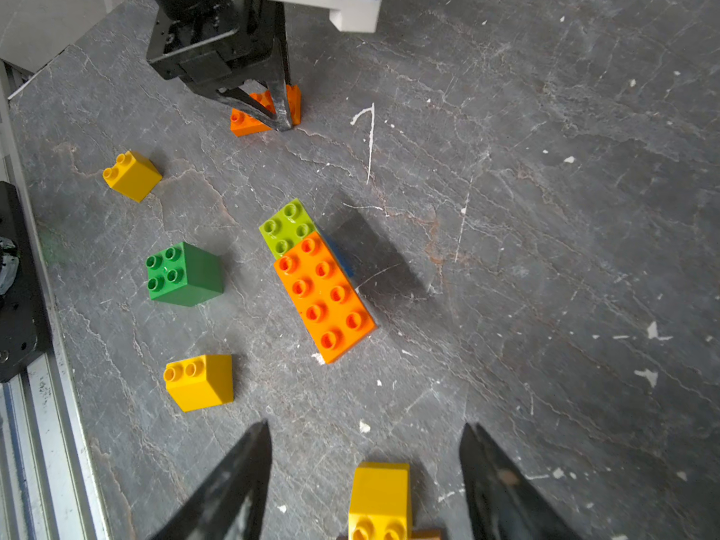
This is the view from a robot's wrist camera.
viewer distance to the yellow brick at 380,492 (millimeters):
179
lateral and vertical fingertip move to the yellow brick at 380,492 (millimeters; use signs: + is right and down):
(5, 103)
